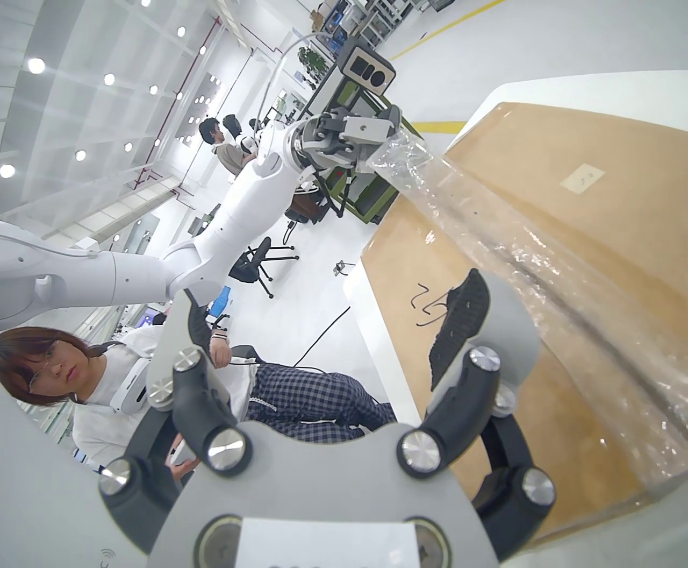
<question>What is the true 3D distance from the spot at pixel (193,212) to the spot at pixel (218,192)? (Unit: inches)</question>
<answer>roughly 26.2 inches</answer>
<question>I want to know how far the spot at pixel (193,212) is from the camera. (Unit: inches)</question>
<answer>roughly 208.8 inches</answer>
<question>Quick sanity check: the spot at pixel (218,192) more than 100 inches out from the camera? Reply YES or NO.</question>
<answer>YES</answer>
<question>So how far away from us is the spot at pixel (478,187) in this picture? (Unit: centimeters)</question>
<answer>roughly 22.3 centimeters</answer>
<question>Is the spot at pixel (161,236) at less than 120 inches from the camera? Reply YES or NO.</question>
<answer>NO</answer>
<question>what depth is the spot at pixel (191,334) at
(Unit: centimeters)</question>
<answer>roughly 9.4 centimeters</answer>
